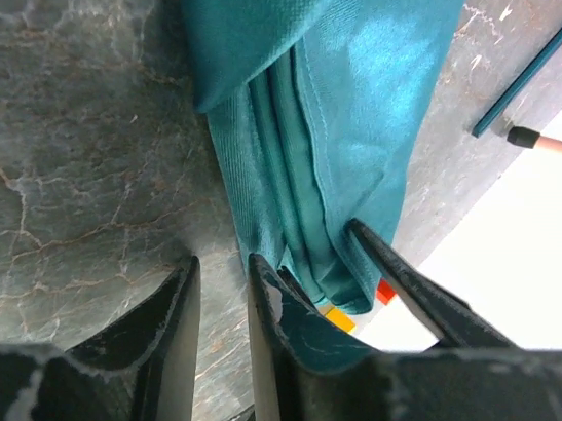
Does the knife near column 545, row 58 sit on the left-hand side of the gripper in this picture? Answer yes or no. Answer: no
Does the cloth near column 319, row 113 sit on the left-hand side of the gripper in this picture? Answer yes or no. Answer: no
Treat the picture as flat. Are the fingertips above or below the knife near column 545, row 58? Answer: below
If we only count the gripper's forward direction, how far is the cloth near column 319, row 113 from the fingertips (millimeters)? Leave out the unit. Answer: 14
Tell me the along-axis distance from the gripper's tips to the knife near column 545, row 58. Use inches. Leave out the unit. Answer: 7.8
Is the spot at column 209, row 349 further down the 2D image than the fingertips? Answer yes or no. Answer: yes
